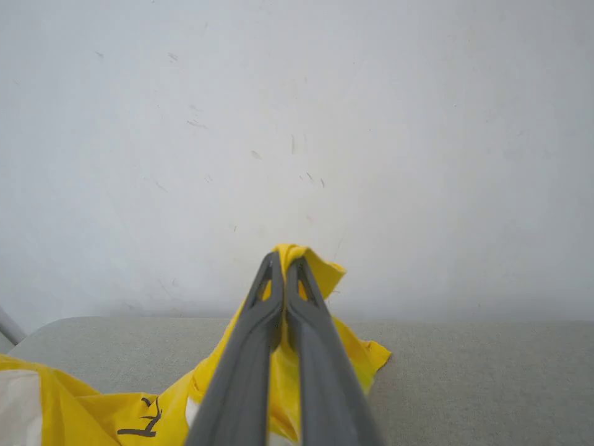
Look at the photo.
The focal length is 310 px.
Q: Would you say the garment @ <47, 397> sits under 0.1 m away from the camera? Yes or no?
A: no
Q: What's the z-distance of pixel <399, 132> from the camera? Round it.
A: 0.42 m
Q: Report the point-to-point distance between the garment @ <47, 397> and pixel <399, 132>. Round it.
A: 0.47 m
Q: Work out how far pixel <224, 204> is from the camera's viewpoint. Round it.
A: 0.55 m
Q: I want to know how far pixel <224, 204> is from pixel <537, 106>. Round it.
A: 0.48 m
Q: how far between pixel <529, 271> and pixel <142, 362>
Round it.
A: 0.63 m
